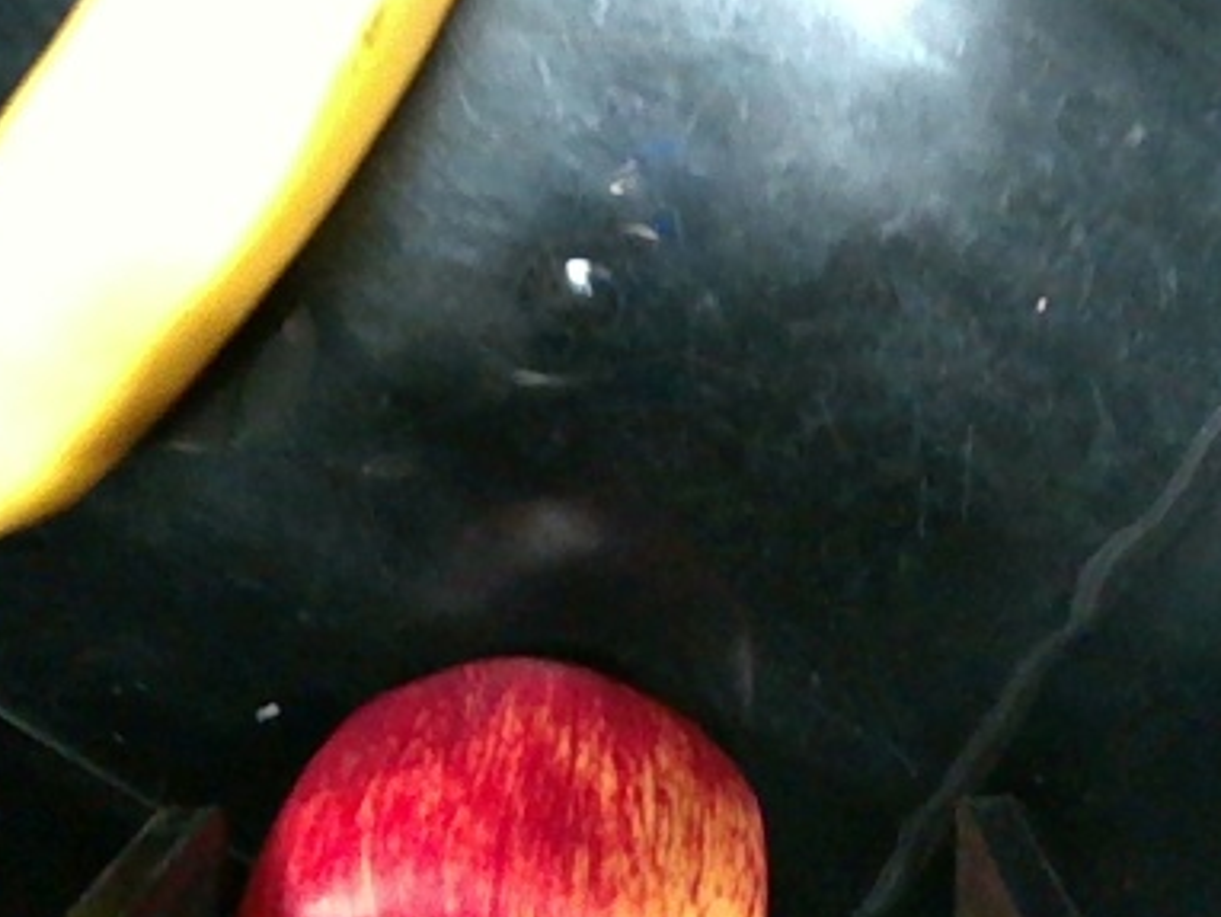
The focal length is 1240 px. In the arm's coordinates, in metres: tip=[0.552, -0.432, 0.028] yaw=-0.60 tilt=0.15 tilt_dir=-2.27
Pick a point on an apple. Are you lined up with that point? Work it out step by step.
Apple: pixel (490, 893)
Spot straight below the gripper: (600, 830)
Error right in the image ≈ -0.010 m
Error up in the image ≈ 0.008 m, ignoring height (the point only appears below the landing spot because of the viewpoint)
Image right, in the arm's axes = (cos(yaw), sin(yaw)) = (cos(-0.60), sin(-0.60)) = (0.825, -0.565)
Image up, in the arm's axes = (-sin(yaw), cos(yaw)) = (0.565, 0.825)
Move = error right * image right + error up * image up = -0.010 * (0.825, -0.565) + 0.008 * (0.565, 0.825) = (-0.004, 0.012) m
Target = tip + move = (0.552, -0.432) + (-0.004, 0.012) = (0.548, -0.420) m
Length of the move = sqrt((-0.004)^2 + 0.012^2) = 0.013 m
Lined up (within 0.02 m)? 0.013 < 0.02, so yes
